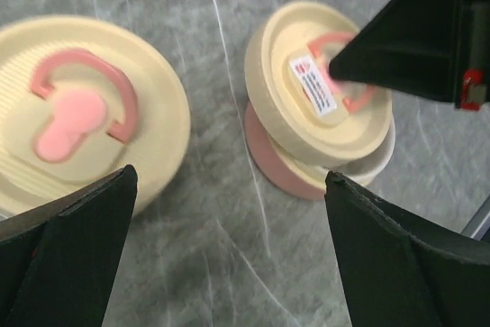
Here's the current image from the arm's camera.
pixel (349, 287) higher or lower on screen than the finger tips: lower
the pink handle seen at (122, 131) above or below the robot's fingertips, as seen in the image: above
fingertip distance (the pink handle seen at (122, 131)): 2.7 inches
